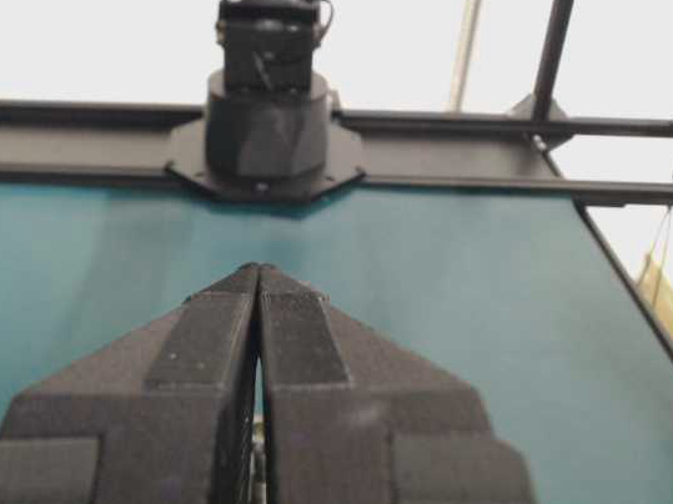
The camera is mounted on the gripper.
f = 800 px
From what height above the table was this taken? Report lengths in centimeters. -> 37.3 centimetres
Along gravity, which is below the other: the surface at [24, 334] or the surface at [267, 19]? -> the surface at [24, 334]
